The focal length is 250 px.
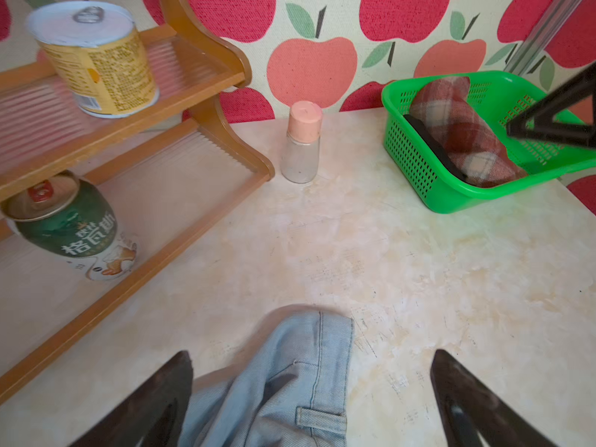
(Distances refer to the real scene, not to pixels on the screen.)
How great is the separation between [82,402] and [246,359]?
156 millimetres

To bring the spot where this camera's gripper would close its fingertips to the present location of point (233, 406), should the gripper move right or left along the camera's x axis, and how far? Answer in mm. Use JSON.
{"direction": "left", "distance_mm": 66}

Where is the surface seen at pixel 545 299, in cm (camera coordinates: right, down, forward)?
(37.1, 10.6, 35.3)

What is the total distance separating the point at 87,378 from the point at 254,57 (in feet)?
1.576

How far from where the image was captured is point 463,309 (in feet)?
1.101

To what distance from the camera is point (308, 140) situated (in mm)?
363

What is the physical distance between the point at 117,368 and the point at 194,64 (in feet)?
1.100

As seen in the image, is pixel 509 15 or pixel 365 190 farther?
pixel 509 15

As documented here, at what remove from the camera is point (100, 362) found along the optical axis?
27.8cm

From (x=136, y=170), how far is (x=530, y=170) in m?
0.753

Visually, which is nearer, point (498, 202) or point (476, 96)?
point (498, 202)

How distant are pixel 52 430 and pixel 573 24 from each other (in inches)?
40.51

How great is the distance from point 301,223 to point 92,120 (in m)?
0.261

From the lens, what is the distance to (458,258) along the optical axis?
1.240 ft

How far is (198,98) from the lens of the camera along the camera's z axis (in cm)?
27.6

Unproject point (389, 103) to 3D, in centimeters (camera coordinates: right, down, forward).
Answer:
(15.6, -19.1, 41.3)

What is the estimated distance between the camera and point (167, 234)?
354 millimetres

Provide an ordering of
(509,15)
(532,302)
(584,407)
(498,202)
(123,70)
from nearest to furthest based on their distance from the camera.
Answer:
(123,70) < (584,407) < (532,302) < (498,202) < (509,15)

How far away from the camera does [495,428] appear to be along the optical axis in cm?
6.1

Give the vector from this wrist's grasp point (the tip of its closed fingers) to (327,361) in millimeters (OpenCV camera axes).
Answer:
(27, 92, 177)

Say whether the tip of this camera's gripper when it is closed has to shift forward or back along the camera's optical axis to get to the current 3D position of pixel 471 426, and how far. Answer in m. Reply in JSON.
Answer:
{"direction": "back", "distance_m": 0.020}

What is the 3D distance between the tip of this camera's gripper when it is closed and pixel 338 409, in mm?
213

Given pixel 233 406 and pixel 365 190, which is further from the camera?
pixel 365 190

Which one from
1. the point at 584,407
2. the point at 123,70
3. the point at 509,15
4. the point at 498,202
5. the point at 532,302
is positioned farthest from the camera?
the point at 509,15

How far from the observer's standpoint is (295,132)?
0.355m

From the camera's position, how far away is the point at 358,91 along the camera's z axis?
55.1cm

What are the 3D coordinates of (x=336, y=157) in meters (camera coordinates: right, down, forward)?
(0.076, -0.119, 0.473)
